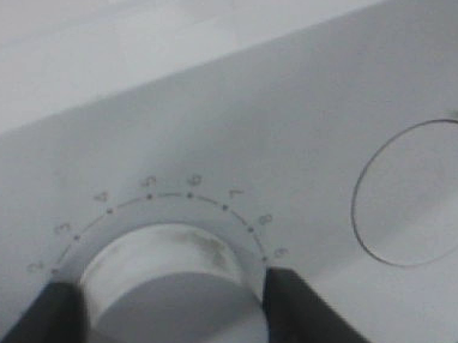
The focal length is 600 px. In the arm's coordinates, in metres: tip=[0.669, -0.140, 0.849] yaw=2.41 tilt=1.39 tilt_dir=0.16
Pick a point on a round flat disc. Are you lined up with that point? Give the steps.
Round flat disc: pixel (426, 193)
Where the gripper would land, going straight down: (157, 321)
Error right in the picture ~ -0.009 m (as if seen from straight overhead; perspective puts the point's pixel right of the landing spot)
Error up in the picture ~ -0.002 m
Picture right, in the arm's axes = (cos(yaw), sin(yaw)) = (cos(2.41), sin(2.41)) = (-0.744, 0.668)
Picture up, in the arm's axes = (-sin(yaw), cos(yaw)) = (-0.668, -0.744)
Move = error right * picture right + error up * picture up = -0.009 * (-0.744, 0.668) + (-0.002) * (-0.668, -0.744) = (0.008, -0.005) m
Goal = tip + move = (0.669, -0.140) + (0.008, -0.005) = (0.677, -0.145) m
Length of the move = sqrt(0.008**2 + (-0.005)**2) = 0.009 m
Lined up (within 0.02 m)? 0.009 < 0.02, so yes
